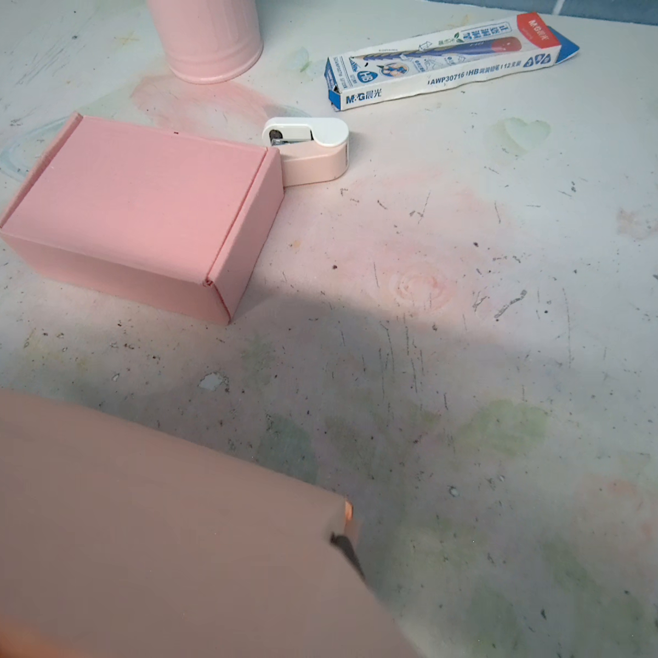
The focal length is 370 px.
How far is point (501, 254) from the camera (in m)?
0.25
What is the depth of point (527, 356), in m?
0.22
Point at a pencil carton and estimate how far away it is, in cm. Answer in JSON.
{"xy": [449, 59], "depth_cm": 30.5}
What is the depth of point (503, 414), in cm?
20.6
